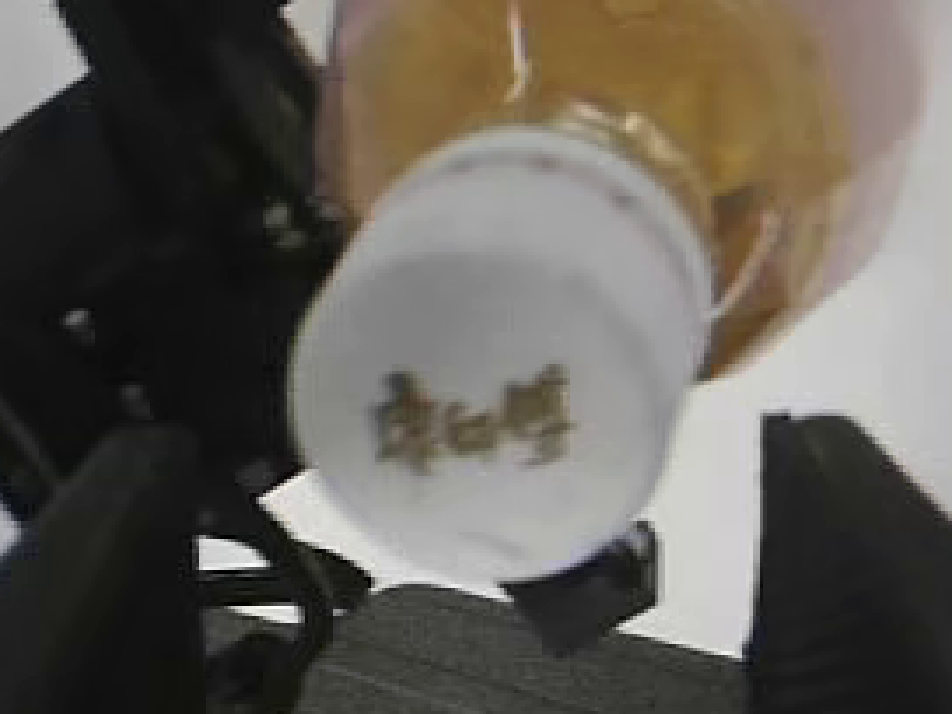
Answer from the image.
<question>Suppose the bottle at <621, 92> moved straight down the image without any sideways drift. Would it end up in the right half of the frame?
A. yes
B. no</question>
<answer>A</answer>
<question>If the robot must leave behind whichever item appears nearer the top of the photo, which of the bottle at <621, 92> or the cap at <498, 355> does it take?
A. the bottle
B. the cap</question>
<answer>B</answer>
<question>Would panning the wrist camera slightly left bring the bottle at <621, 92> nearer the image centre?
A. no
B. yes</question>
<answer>A</answer>
